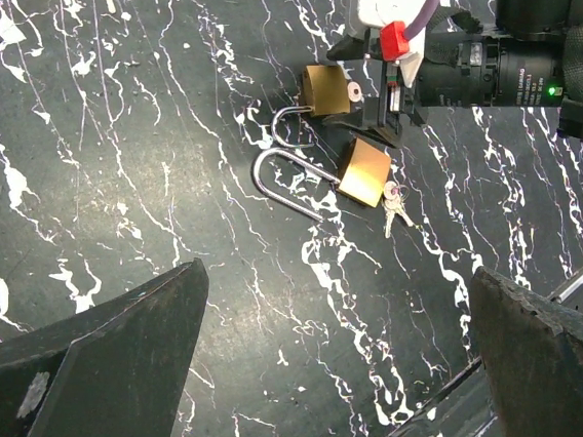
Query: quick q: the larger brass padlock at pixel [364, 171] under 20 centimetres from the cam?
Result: No
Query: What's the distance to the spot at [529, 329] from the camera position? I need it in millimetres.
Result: ~95 millimetres
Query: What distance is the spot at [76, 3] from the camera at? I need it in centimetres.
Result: ~35.1 centimetres
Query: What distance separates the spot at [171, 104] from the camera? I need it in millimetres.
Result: ~375 millimetres
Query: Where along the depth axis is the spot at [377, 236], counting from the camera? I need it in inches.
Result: ~17.7 inches
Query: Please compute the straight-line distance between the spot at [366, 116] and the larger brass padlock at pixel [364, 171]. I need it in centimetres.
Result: ~11.5 centimetres
